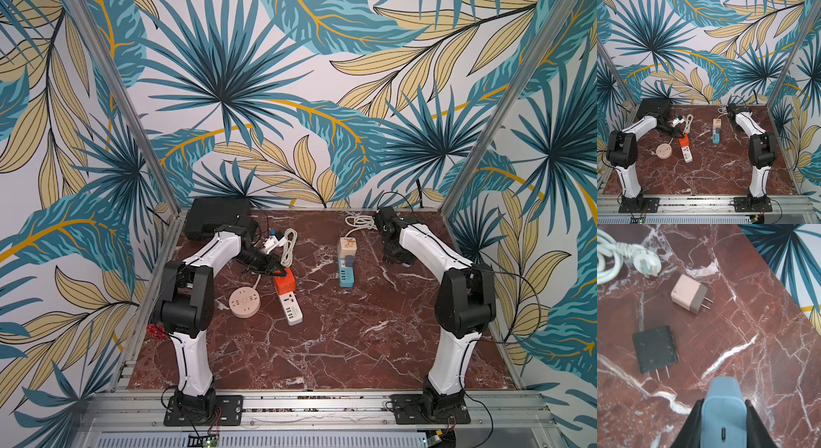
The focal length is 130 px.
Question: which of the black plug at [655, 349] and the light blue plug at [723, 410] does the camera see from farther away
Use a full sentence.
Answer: From the camera's viewpoint, the farther of the black plug at [655, 349] and the light blue plug at [723, 410] is the black plug.

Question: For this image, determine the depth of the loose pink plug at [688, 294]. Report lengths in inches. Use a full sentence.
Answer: The camera's distance to the loose pink plug at [688, 294] comes out to 7.8 in.

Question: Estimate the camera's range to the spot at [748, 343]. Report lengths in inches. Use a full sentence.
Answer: Along the camera's viewing axis, the spot at [748, 343] is 9.2 in out.

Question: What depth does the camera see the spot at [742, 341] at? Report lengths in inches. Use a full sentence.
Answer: From the lens, the spot at [742, 341] is about 9.1 in away.

